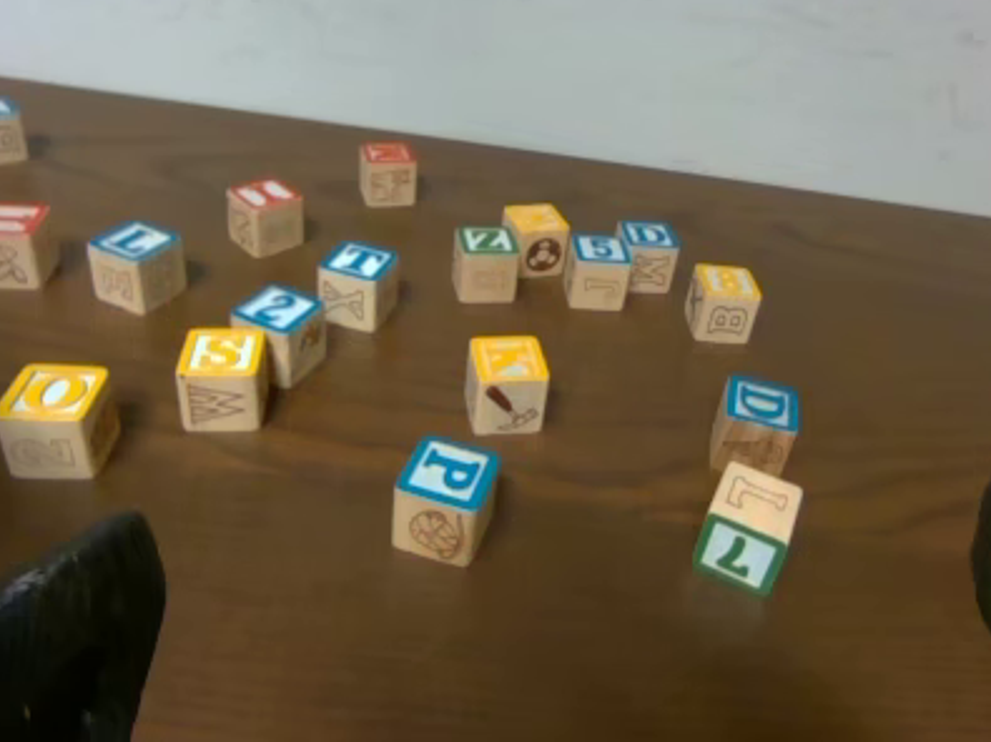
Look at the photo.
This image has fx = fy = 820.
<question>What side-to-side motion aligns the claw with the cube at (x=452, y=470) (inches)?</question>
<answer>left by 1.6 in</answer>
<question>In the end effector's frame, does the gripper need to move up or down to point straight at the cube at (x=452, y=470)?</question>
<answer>down</answer>
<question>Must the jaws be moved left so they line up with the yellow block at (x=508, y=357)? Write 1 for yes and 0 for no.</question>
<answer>1</answer>
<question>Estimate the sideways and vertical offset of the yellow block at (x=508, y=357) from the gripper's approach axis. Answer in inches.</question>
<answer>left by 1.0 in, then down by 3.9 in</answer>
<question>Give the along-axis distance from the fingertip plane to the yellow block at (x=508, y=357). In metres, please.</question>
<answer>roughly 0.229 m</answer>
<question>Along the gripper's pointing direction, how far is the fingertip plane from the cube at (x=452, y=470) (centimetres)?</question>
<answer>roughly 16.2 cm</answer>
